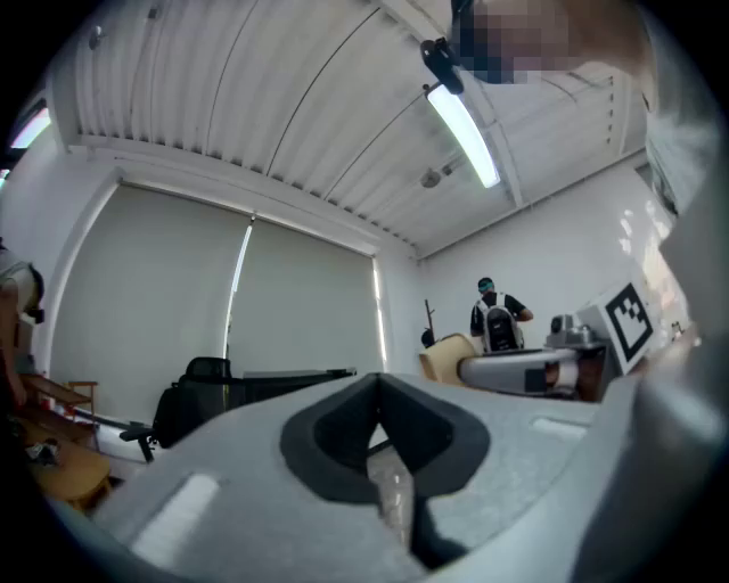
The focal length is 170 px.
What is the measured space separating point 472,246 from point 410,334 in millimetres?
1775

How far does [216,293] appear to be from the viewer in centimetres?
118.6

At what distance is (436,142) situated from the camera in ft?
4.305

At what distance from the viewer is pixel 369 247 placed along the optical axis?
2426 mm

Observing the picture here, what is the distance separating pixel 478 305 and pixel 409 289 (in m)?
1.210

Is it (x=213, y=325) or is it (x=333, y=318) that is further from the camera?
(x=333, y=318)

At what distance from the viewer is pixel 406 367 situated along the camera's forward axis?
213.8 cm

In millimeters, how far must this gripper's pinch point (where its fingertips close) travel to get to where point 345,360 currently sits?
1881

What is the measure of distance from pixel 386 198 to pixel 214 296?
2117 millimetres

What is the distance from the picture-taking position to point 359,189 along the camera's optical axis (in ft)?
6.035

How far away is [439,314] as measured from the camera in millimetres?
2831

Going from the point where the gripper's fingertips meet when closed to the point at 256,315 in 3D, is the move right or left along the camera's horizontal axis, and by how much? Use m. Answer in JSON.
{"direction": "left", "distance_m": 1.020}

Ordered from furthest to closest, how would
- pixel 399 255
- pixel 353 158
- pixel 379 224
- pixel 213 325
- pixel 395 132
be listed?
pixel 399 255 → pixel 379 224 → pixel 353 158 → pixel 395 132 → pixel 213 325

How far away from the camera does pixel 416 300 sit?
9.056 feet

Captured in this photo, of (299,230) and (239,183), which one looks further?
(299,230)

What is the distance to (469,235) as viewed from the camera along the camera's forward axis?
2615 mm

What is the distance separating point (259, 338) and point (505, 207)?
352.5 centimetres

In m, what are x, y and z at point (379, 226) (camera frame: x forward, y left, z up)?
(2.470, -0.150, 0.971)

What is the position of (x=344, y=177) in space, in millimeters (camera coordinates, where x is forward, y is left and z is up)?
(1659, 276, 1241)

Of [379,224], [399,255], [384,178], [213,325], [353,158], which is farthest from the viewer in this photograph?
[399,255]

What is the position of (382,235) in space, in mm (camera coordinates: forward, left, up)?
(2482, -183, 831)

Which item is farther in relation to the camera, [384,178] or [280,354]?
[384,178]

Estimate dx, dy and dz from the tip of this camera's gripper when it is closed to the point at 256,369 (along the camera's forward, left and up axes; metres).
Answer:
(1.119, 0.968, -0.618)

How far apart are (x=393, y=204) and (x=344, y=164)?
32.31 inches

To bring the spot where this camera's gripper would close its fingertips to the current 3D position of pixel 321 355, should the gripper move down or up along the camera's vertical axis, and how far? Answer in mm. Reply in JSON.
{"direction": "down", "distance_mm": 617}

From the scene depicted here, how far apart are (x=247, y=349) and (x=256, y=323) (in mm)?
232

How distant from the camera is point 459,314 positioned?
8.440 ft
